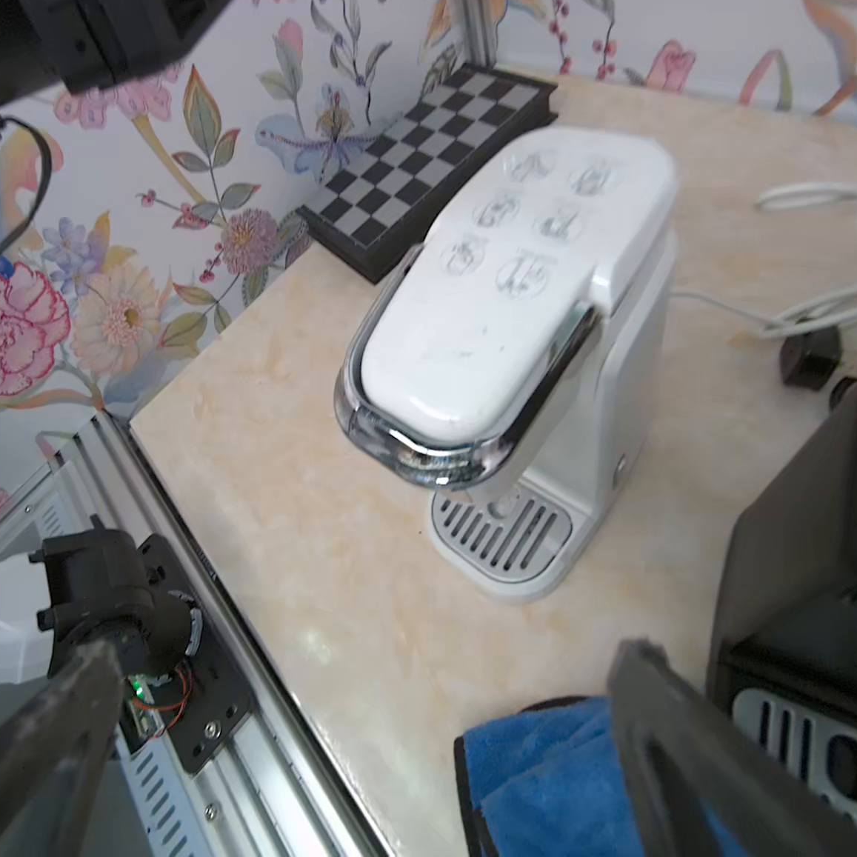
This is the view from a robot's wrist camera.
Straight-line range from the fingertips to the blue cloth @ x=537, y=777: 25.7cm.
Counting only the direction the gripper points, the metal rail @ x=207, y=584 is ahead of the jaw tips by 28.0cm.
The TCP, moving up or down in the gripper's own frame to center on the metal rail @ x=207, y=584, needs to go 27.0cm down.
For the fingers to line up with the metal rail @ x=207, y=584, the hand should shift 14.9cm to the left.
